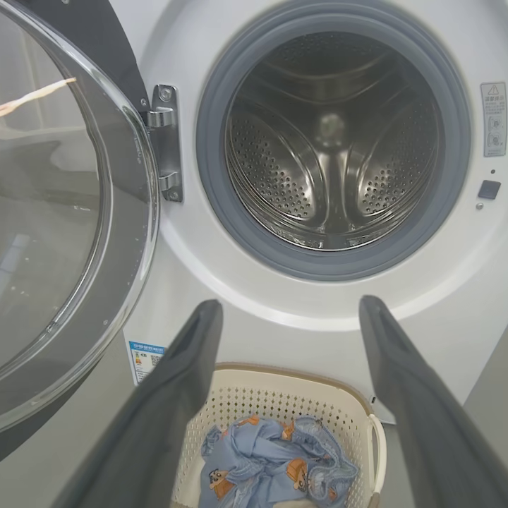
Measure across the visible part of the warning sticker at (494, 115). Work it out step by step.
Real size ≈ 8.0 cm
Opposite edges: (493, 82), (496, 156)
Size in pixels = √((496 - 493)² + (156 - 82)²) = 74 px
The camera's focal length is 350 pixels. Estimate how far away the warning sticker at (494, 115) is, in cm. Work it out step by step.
Distance from the camera = focal length × real size / size in pixels = 350 × 8.0 / 74 = 37.8 cm
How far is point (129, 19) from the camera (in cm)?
34.6
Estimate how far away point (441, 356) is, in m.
0.52
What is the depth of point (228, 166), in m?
0.43
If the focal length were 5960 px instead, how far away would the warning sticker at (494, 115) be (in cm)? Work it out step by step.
Distance from the camera = focal length × real size / size in pixels = 5960 × 8.0 / 74 = 644.3 cm
